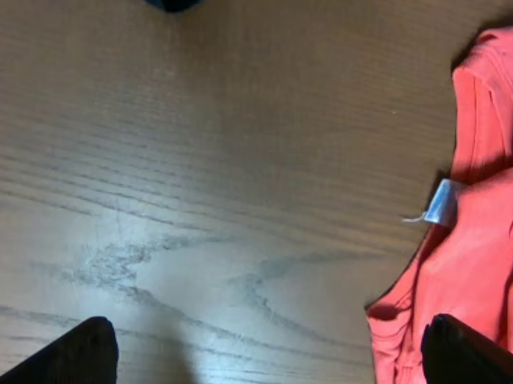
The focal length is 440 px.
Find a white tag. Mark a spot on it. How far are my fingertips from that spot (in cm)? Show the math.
Where the fingertips would meet: at (266, 338), depth ≈ 9.5 cm
White tag: at (440, 214), depth ≈ 30.9 cm
Ahead = object depth - fingertip depth = 30.9 - 9.5 = 21.4 cm
Right of the fingertips ≈ 12.0 cm
Down from the fingertips ≈ -1.2 cm
Total distance = sqrt(ahead^2 + right^2 + down^2) = sqrt(21.4^2 + 12.0^2 + (-1.2)^2) = 24.6 cm
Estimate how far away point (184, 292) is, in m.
0.292
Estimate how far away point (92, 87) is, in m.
0.254
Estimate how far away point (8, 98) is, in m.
0.247
